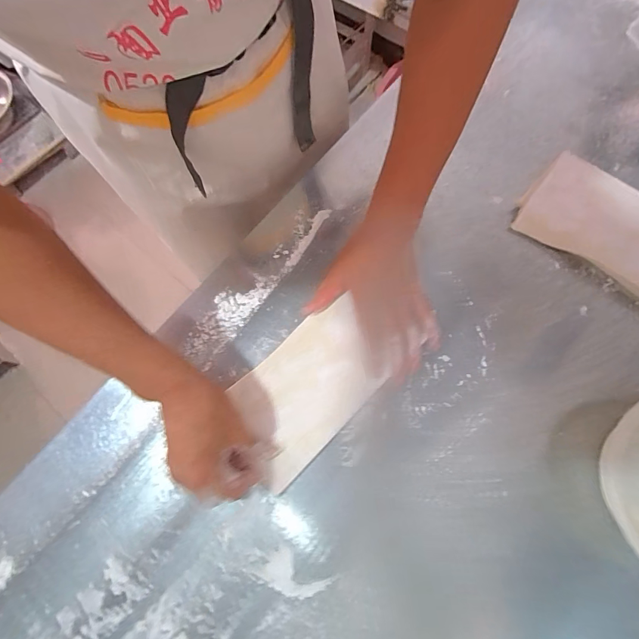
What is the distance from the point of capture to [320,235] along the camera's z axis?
0.511 m

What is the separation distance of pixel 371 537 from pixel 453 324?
26.8 cm

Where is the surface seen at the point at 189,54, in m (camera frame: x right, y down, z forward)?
(-0.113, -0.230, 0.319)

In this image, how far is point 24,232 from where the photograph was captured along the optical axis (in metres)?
0.305

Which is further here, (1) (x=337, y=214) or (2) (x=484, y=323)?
(1) (x=337, y=214)

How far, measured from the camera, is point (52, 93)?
15.17 inches

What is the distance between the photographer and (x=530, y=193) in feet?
1.643

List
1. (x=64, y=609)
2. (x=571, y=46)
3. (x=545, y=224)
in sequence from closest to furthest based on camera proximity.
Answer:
(x=64, y=609) → (x=545, y=224) → (x=571, y=46)

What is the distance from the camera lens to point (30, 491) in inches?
16.99

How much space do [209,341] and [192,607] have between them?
292mm

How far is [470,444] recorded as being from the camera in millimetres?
431

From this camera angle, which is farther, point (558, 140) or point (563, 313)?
point (558, 140)

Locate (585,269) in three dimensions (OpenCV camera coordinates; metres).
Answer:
(0.351, -0.066, 0.484)

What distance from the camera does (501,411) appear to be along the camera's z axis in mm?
440

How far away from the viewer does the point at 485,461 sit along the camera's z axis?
426mm

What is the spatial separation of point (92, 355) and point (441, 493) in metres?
0.391

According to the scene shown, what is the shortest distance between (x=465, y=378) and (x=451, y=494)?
0.134 metres

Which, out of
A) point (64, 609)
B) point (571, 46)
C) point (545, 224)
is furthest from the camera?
point (571, 46)

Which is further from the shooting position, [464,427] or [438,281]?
[438,281]

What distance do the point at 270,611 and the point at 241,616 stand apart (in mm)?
32

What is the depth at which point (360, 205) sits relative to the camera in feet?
1.705

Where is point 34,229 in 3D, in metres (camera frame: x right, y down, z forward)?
(-0.243, -0.077, 0.313)

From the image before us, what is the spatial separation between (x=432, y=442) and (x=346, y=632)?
215 mm
